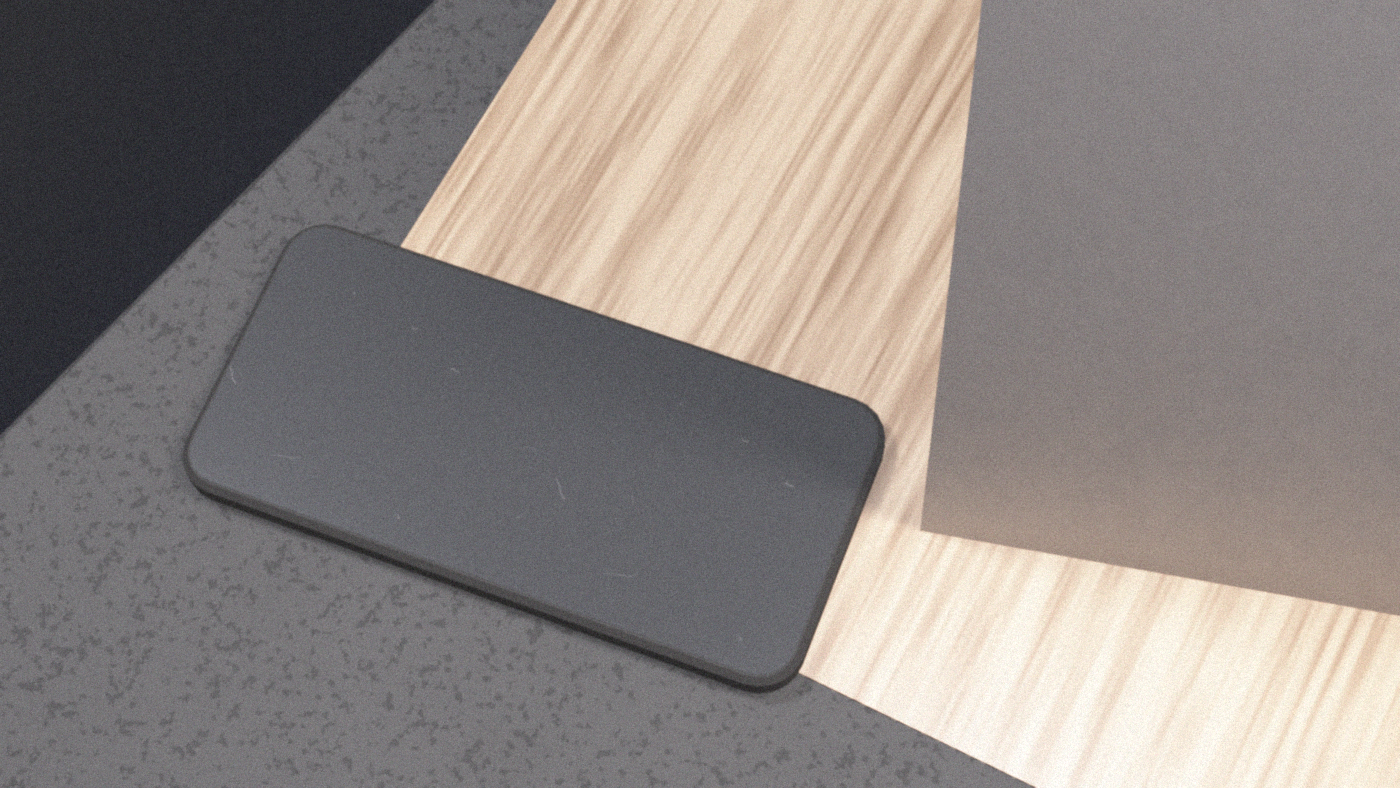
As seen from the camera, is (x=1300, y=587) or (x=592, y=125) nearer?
(x=1300, y=587)

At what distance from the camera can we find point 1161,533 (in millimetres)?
546

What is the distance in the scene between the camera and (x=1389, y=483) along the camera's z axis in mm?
500

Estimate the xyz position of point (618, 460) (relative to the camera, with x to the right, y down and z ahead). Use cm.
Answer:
(-1.8, 1.5, 57.3)

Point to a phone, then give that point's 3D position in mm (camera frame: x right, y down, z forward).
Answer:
[540, 456], at (-35, 14, 574)

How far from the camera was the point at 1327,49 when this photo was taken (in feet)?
1.221

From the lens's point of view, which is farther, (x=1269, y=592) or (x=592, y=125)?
(x=592, y=125)

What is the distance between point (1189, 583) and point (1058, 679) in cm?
3.7

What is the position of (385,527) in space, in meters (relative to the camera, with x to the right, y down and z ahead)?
(-0.069, 0.029, 0.568)

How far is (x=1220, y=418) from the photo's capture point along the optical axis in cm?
49.0

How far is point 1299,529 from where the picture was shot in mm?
529

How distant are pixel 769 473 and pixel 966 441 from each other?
0.201 feet

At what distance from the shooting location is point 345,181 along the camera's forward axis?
615 millimetres

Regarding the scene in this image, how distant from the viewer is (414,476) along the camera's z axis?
0.573 metres

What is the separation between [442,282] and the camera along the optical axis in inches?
23.34

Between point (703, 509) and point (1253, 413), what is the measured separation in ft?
0.439

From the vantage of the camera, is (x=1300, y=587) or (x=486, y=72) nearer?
(x=1300, y=587)

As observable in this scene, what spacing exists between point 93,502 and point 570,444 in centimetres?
10.9
